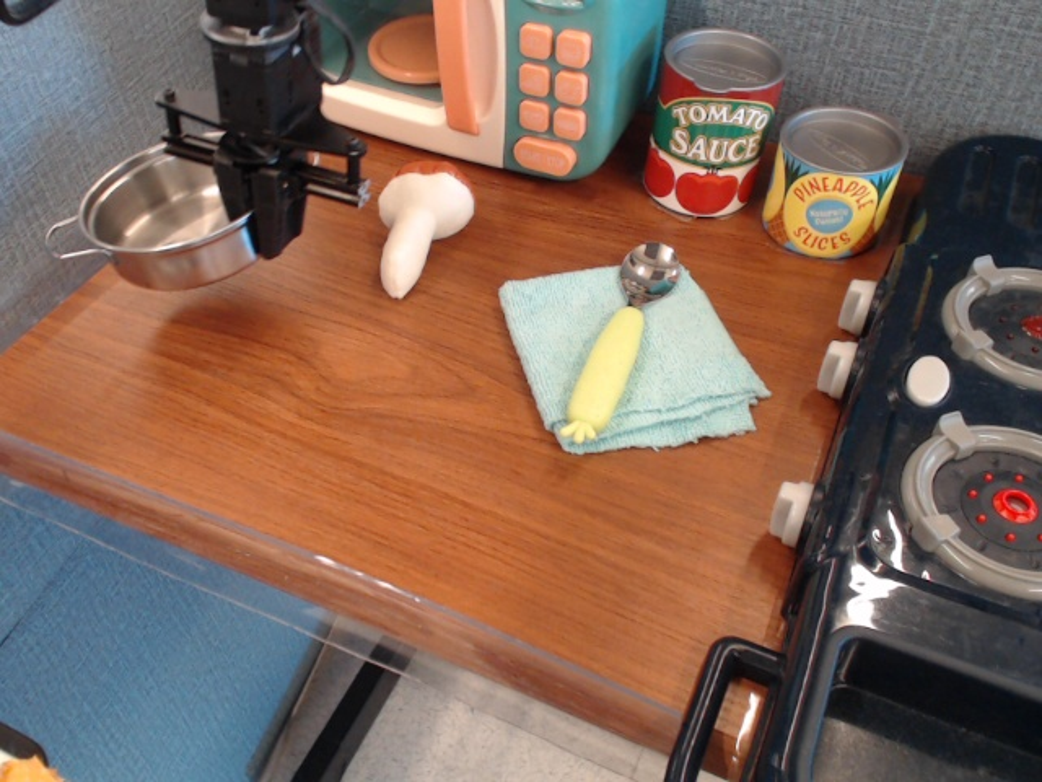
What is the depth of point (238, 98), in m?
0.429
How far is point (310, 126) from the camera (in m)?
0.449
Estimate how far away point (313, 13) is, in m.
0.434
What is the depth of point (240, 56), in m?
0.405
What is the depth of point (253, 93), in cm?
42.5
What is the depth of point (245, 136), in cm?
43.9
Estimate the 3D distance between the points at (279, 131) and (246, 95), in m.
0.020
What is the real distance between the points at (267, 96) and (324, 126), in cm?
3.3
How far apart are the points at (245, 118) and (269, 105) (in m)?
0.016
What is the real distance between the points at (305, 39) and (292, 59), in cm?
1.3
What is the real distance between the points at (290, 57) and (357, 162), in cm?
5.1
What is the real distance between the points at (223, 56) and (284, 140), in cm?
4.2
